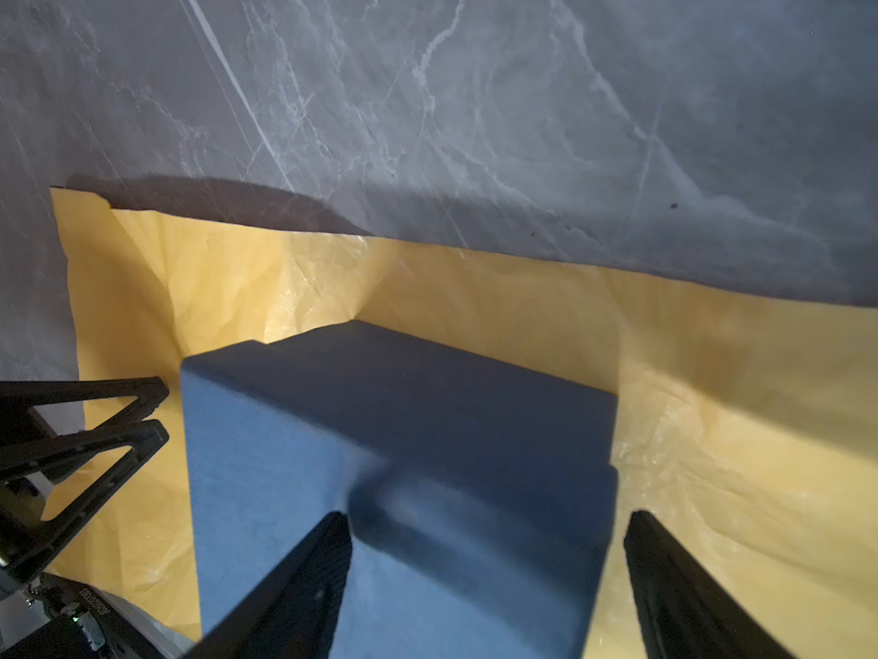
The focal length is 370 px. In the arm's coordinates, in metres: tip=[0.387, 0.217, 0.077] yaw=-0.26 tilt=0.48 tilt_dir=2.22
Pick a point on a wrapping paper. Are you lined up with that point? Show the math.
Wrapping paper: pixel (821, 447)
Going straight down, the gripper lands at: (488, 533)
Offset right in the image ≈ 0.090 m
Offset up in the image ≈ 0.009 m
Image right, in the arm's axes = (cos(yaw), sin(yaw)) = (cos(-0.26), sin(-0.26)) = (0.966, -0.257)
Image up, in the arm's axes = (-sin(yaw), cos(yaw)) = (0.257, 0.966)
Move = offset right × image right + offset up × image up = 0.090 × (0.966, -0.257) + 0.009 × (0.257, 0.966) = (0.089, -0.014) m
Goal = tip + move = (0.387, 0.217) + (0.089, -0.014) = (0.476, 0.203) m
Length of the move = √(0.089² + (-0.014)²) = 0.090 m
Lined up (within 0.02 m)? 0.090 ≥ 0.02, so no
